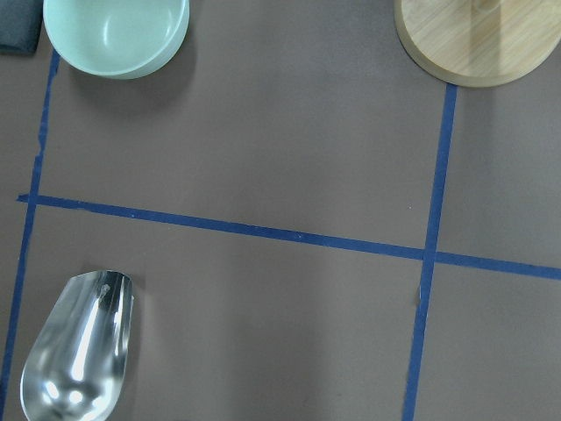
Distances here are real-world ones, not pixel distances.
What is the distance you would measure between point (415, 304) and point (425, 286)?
0.019 m

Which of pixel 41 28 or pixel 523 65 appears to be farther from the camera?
pixel 41 28

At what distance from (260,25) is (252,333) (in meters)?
0.298

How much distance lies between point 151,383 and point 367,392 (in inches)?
8.21

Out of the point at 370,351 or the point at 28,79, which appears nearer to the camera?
the point at 370,351

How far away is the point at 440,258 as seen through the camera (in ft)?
1.201

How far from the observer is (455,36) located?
0.359 meters

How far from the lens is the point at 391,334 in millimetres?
369

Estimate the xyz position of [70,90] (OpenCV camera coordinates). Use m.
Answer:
(-0.220, -0.123, 0.422)

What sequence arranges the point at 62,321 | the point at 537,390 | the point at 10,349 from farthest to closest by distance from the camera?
1. the point at 10,349
2. the point at 62,321
3. the point at 537,390

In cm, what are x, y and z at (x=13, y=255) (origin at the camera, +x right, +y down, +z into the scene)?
(-28.1, 4.9, 42.4)

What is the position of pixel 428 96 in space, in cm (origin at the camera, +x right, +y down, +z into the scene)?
(13.5, -10.3, 37.3)

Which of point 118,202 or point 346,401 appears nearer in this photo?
point 346,401

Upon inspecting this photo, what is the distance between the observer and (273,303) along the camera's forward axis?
385mm

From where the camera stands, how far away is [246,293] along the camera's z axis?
0.388 m

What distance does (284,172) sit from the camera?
0.388m

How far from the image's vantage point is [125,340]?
1.302 feet

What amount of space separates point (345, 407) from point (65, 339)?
0.271m

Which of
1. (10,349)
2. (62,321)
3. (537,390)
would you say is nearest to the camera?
(537,390)

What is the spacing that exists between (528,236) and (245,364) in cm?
28.2

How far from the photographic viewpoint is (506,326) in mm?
357

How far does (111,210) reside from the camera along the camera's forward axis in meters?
0.410

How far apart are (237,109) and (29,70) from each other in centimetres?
23.2
